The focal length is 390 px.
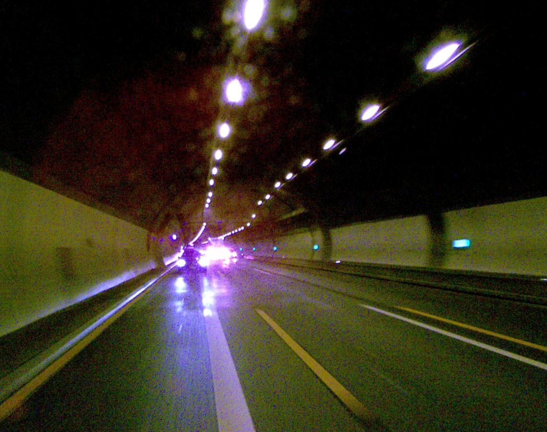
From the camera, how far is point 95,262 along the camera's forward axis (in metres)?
13.1

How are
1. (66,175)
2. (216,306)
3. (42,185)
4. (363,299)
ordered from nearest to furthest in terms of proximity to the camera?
(42,185) < (66,175) < (216,306) < (363,299)

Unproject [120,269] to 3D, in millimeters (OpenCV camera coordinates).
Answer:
(-7191, 2466, 16969)

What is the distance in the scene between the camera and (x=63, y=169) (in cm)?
895

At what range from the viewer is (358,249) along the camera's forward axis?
33.1 meters

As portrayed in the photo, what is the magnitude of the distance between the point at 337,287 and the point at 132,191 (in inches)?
384

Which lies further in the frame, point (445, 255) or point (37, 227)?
point (445, 255)

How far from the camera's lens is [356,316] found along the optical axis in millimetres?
9334

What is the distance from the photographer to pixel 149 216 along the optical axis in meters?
25.3

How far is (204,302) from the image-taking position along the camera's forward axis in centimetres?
1172

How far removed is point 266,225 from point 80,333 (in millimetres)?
51593

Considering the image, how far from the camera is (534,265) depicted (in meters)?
17.1

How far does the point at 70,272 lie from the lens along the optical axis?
10171 mm

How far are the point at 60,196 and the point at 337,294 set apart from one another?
30.6 ft

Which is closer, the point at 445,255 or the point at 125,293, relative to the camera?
the point at 125,293

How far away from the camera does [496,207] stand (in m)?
18.9

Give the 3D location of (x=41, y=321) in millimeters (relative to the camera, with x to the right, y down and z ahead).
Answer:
(-5000, 2250, 7405)

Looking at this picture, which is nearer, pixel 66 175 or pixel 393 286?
pixel 66 175

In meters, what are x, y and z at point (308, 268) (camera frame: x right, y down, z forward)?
(2.11, 3.60, 27.34)

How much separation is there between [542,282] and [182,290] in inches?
527

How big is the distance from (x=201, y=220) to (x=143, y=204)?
3231 centimetres

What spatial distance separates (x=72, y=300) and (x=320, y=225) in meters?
31.2

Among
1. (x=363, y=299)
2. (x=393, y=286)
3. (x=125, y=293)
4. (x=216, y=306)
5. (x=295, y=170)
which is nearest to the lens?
(x=216, y=306)
